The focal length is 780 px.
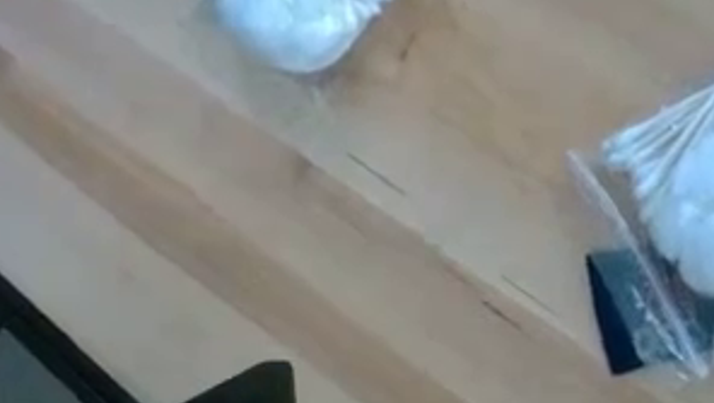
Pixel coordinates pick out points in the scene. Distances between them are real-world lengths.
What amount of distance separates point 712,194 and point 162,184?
0.257 m

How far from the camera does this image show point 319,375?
0.338m

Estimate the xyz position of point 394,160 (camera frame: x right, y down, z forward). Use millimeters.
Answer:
(17, -17, 333)

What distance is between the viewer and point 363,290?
333mm

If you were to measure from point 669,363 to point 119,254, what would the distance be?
0.266 m

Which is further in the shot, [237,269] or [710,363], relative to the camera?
[237,269]

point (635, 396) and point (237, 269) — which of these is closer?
point (635, 396)

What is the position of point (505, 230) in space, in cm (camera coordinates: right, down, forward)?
(5.8, 1.1, 30.4)

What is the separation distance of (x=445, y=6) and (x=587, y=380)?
0.162m

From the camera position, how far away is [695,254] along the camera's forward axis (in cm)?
23.6

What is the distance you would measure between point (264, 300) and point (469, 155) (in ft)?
0.371

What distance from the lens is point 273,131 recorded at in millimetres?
367

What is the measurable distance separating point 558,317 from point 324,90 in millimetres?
144

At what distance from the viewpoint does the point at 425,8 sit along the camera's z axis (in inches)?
13.21

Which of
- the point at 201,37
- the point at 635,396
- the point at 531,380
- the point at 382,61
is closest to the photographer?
the point at 635,396

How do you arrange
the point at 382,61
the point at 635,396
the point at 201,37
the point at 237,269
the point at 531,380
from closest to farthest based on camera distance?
the point at 635,396 → the point at 531,380 → the point at 382,61 → the point at 237,269 → the point at 201,37

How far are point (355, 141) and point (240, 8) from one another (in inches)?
2.89

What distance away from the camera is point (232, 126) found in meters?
0.379

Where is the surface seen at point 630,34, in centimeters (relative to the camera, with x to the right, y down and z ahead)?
(10.2, -6.3, 28.9)

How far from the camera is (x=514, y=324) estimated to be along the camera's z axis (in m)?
0.297

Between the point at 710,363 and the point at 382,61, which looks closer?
the point at 710,363

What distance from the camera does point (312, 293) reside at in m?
0.345

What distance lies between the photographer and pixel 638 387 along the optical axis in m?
0.269
